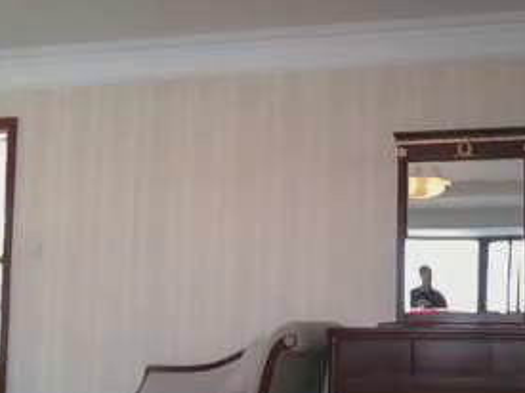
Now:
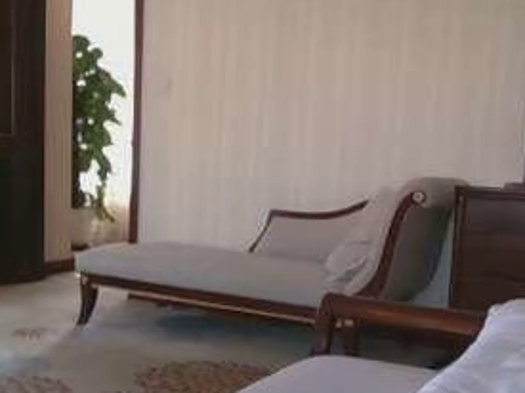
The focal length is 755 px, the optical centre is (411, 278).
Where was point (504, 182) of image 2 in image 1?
[377, 322]
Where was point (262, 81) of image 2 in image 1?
[136, 239]
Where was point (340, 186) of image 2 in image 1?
[218, 337]
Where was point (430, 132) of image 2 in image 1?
[304, 279]
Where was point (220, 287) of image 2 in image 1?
out of view
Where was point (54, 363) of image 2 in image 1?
out of view
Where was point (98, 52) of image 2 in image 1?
out of view
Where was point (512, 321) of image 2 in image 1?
out of view
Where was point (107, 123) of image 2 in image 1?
out of view
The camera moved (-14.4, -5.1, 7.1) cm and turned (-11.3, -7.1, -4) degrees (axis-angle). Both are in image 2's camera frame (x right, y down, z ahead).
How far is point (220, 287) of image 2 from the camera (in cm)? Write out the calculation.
Same point in image 1: out of view, so can't triangulate
Depth by eye ≈ 358.8 cm
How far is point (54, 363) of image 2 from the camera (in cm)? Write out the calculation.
Same point in image 1: out of view, so can't triangulate
Depth by eye ≈ 316.6 cm
